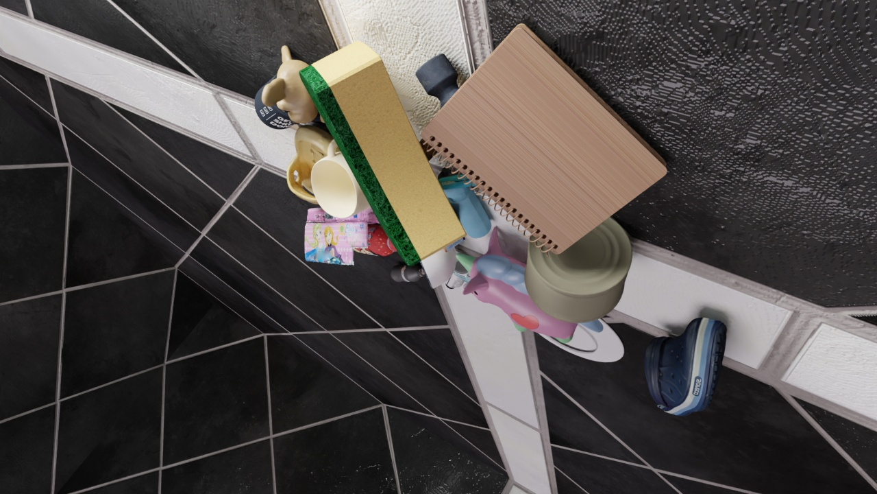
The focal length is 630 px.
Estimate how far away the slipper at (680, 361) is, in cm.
89.6
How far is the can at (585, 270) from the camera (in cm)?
78.7
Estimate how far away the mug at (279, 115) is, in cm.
94.2
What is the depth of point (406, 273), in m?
1.266
